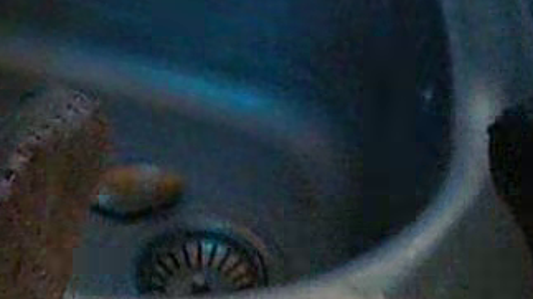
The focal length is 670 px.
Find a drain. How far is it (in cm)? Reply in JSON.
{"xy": [185, 261], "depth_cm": 42.0}
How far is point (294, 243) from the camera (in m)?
0.422
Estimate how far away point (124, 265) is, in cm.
41.3
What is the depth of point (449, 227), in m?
0.198
